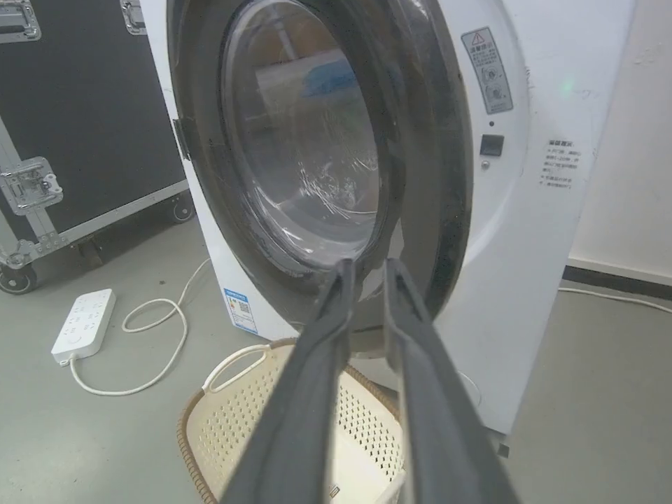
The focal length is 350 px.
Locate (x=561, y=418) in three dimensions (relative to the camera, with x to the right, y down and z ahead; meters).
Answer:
(0.400, 0.298, 0.572)

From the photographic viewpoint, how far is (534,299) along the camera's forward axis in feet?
1.29

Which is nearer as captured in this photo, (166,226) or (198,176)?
(198,176)

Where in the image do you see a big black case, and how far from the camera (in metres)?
(54, 106), 0.923 metres

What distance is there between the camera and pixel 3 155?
2.799 feet

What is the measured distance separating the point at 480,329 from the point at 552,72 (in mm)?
317

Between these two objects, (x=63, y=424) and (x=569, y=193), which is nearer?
(x=569, y=193)

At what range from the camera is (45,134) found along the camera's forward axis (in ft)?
3.02

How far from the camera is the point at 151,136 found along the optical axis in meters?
1.19

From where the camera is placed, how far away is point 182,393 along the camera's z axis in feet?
2.33

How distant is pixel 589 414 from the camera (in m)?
0.57

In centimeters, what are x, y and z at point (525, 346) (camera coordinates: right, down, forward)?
(24.9, 12.5, 43.2)

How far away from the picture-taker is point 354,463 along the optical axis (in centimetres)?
54.7

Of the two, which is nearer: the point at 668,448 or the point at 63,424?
the point at 668,448

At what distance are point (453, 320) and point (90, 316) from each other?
0.92m

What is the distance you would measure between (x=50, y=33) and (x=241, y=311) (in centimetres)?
87.1

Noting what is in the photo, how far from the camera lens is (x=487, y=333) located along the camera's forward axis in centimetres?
45.4

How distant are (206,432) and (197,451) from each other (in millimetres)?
59
